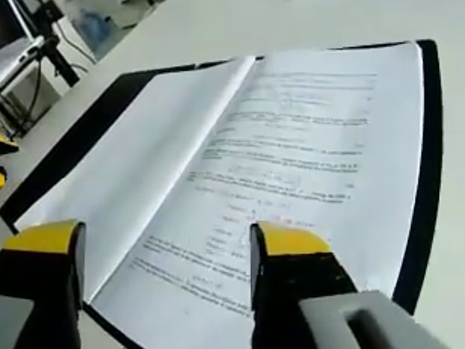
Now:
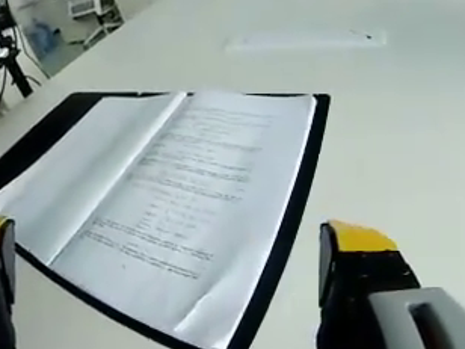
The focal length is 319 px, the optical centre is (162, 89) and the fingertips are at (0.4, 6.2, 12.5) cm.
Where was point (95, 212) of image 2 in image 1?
[148, 230]
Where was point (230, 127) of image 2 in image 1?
[319, 94]
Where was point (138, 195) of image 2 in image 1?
[204, 204]
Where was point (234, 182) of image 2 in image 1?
[339, 173]
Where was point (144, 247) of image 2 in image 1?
[216, 282]
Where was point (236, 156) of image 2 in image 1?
[335, 134]
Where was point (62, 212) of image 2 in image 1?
[110, 227]
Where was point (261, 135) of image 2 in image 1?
[363, 101]
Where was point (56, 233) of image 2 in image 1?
[101, 258]
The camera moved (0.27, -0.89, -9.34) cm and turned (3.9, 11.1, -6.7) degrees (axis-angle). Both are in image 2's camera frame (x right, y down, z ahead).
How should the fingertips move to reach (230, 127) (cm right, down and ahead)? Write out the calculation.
Same point in image 1: (319, 94)
Lens distortion: too large to triangulate
Estimated depth: about 35.9 cm
Right of the camera = (x - centre x) * depth / focal length = (230 - 162) * 35.9 / 319 = 7.7 cm
Down from the camera = (y - centre y) * depth / focal length = (127 - 89) * 35.9 / 319 = 4.3 cm
Offset = (right, down, depth) - fingertips = (7.7, 4.3, 35.9) - (0.4, 6.2, 12.5) = (7.3, -1.9, 23.4) cm
Between the fingers? no
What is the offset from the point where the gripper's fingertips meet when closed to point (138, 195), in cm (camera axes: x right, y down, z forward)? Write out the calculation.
Same point in image 1: (204, 204)
Lens distortion: small
Without the rotation = (204, 204) rotated by (-3.9, -11.1, 6.7) degrees = (127, 229)
Disparity in y = 229 - 195 = 34 px
Pixels from centre = 229 - 89 = 140 px
Depth = (focal length * move down - pixels from centre * move ahead) / disparity = (319 * (-0.89) - 140 * (-9.34)) / 34 = (-283.91 - (-1307.6)) / 34 = 1023.69 / 34 = 30.1 cm
Right of the camera: about -2.4 cm
Down from the camera: about 10.4 cm
Offset = (right, down, depth) - fingertips = (-2.4, 10.4, 30.1) - (0.4, 6.2, 12.5) = (-2.8, 4.2, 17.6) cm
Between the fingers? no
